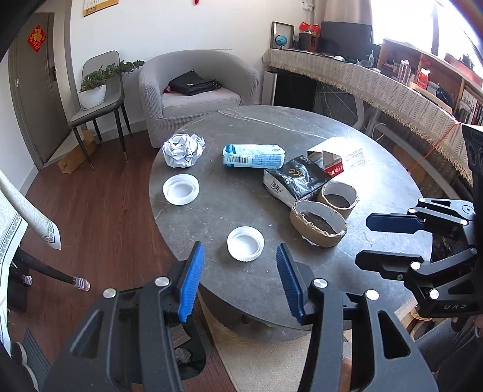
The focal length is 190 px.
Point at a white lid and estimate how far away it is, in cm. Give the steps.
Location: (245, 242)
Endpoints: (227, 243), (264, 243)
Apparent size = 264 - 227 = 37 px
Physical size: about 3.3 cm
Distance = focal length * physical size / apparent size = 190 * 3.3 / 37 = 16.9 cm
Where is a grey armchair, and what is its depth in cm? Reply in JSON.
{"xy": [166, 112], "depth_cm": 89.1}
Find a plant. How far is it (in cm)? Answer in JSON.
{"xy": [103, 78], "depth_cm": 70.7}
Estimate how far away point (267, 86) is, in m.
1.436
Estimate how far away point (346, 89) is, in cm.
78.6
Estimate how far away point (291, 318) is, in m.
0.117
